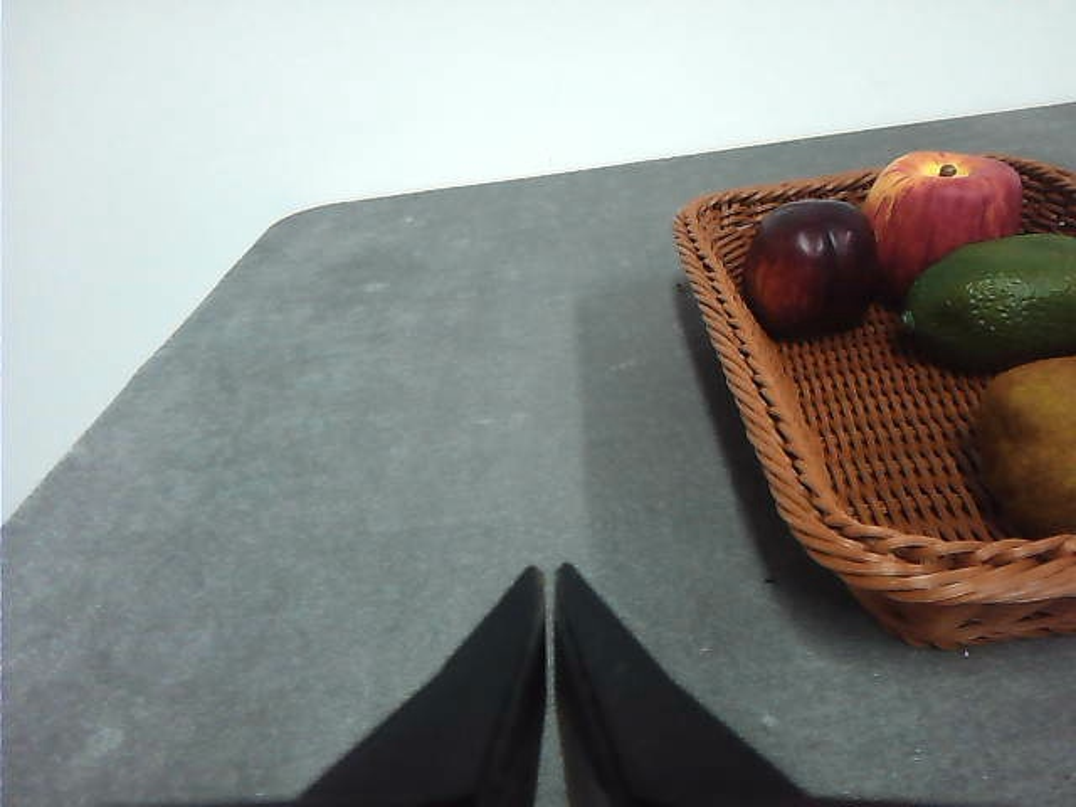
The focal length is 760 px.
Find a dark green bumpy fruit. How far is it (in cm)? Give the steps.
Position in the image: (996, 300)
Opposite edges: (988, 241), (988, 372)
Apparent span = 372 - 241 = 131 px
True span: about 5.5 cm
Depth = focal length * true span / apparent span = 760 * 5.5 / 131 = 31.9 cm
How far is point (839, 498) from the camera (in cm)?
28.2
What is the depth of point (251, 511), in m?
0.340
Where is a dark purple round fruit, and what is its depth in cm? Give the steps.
Position in the image: (809, 266)
Opposite edges: (798, 202), (821, 333)
Apparent span = sqrt((821 - 798)^2 + (333 - 202)^2) = 133 px
True span: about 6.3 cm
Depth = focal length * true span / apparent span = 760 * 6.3 / 133 = 36.0 cm
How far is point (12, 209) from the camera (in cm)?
71.6
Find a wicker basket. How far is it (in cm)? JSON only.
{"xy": [806, 456], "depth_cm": 22.8}
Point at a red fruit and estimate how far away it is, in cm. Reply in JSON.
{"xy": [942, 205], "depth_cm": 34.5}
